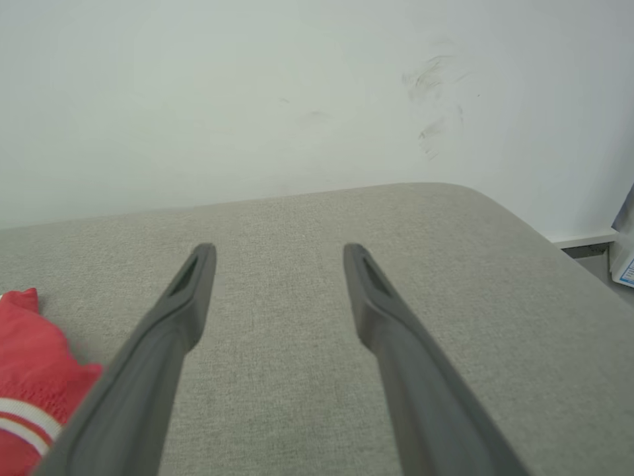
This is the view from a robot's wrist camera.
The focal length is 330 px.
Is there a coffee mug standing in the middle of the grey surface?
No

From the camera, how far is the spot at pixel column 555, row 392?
Around 8.7 inches.

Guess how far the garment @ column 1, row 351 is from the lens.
About 7.0 inches from the camera.

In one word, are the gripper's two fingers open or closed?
Open

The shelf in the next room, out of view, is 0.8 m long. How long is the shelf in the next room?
0.8 m

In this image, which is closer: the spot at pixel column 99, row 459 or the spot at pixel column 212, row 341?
The spot at pixel column 99, row 459 is closer.

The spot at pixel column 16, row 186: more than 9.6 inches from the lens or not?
Yep.

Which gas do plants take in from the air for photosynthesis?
Carbon dioxide

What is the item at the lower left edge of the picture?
Red fabric with white stripes

